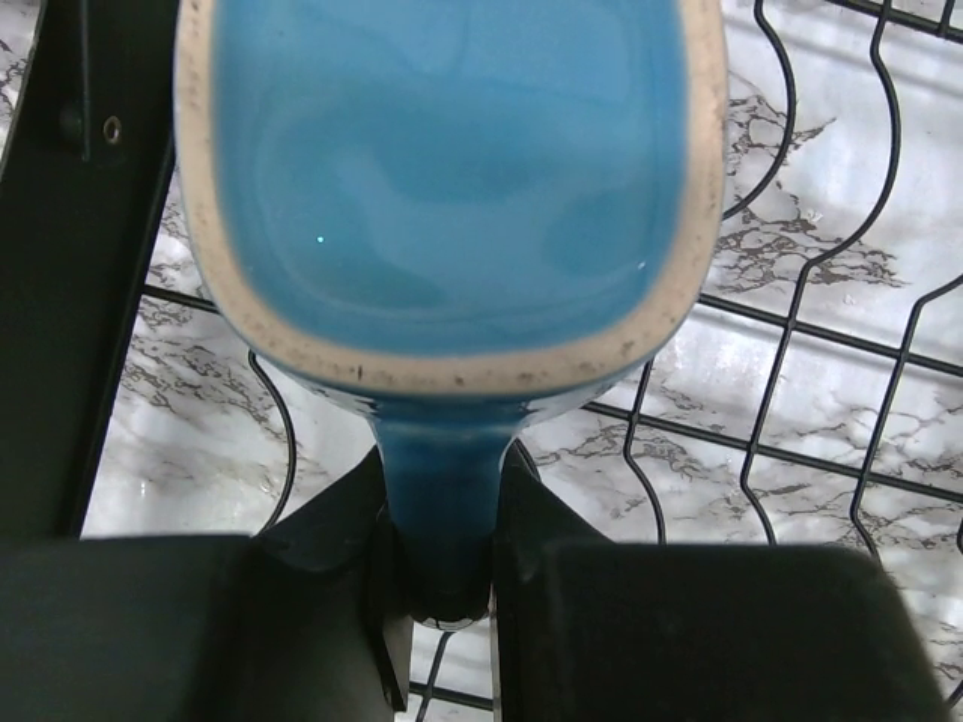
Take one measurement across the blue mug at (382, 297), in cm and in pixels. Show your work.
Actual size ~ 4.7 cm
Opposite edges: (212, 297), (695, 297)
Size in the image = 695 - 212 = 483 px
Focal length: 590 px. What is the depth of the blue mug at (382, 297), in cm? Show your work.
Depth = focal length * actual size / size in the image = 590 * 4.7 / 483 = 5.7 cm
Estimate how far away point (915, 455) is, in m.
0.196
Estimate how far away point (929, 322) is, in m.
0.193
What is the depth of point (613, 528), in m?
0.191
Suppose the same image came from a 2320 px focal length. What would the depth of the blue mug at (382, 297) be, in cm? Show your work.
Depth = focal length * actual size / size in the image = 2320 * 4.7 / 483 = 22.6 cm
